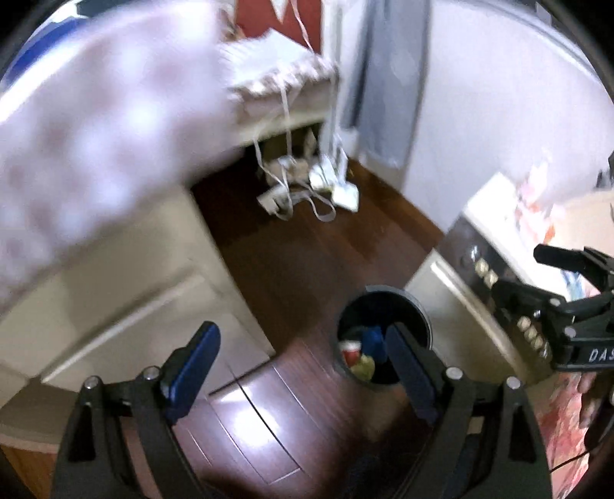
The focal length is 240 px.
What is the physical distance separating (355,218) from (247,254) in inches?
17.65

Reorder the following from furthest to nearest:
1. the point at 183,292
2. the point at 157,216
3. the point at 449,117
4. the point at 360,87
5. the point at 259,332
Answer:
the point at 360,87, the point at 449,117, the point at 259,332, the point at 183,292, the point at 157,216

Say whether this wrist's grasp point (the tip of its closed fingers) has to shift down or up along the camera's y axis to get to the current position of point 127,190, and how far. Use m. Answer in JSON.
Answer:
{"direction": "up", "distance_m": 0.067}

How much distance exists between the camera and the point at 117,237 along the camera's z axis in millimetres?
110

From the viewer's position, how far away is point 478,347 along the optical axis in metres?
0.440

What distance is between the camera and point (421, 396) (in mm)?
68

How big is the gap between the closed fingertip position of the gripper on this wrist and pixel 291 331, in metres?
0.588

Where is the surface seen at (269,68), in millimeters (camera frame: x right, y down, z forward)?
(-120, -735, 670)

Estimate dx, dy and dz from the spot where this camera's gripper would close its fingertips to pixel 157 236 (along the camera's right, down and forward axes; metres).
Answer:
(-0.094, -0.051, 0.003)

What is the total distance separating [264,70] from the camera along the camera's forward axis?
0.657 meters

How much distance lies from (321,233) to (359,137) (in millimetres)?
385

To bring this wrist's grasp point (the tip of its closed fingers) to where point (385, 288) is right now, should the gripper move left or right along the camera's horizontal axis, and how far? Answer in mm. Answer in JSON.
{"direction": "right", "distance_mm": 194}

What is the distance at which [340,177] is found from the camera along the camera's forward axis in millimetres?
970

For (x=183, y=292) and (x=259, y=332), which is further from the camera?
(x=259, y=332)

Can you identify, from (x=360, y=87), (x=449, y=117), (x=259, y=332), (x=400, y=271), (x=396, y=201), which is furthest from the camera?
(x=396, y=201)

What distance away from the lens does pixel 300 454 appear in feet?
1.607

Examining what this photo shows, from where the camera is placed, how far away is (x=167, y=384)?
0.209 feet

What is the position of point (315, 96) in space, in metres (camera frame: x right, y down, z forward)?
(0.061, -0.668, 0.789)

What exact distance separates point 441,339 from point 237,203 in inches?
36.60

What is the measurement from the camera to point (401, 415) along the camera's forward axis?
537mm

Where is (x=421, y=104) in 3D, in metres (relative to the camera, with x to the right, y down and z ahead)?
(0.397, -0.514, 0.569)

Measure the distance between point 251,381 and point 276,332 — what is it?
0.554 ft

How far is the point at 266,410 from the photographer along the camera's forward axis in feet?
1.842

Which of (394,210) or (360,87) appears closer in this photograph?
(360,87)

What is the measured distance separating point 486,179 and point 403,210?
411 millimetres

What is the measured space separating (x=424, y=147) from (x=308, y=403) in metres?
0.901

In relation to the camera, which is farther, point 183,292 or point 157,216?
point 183,292
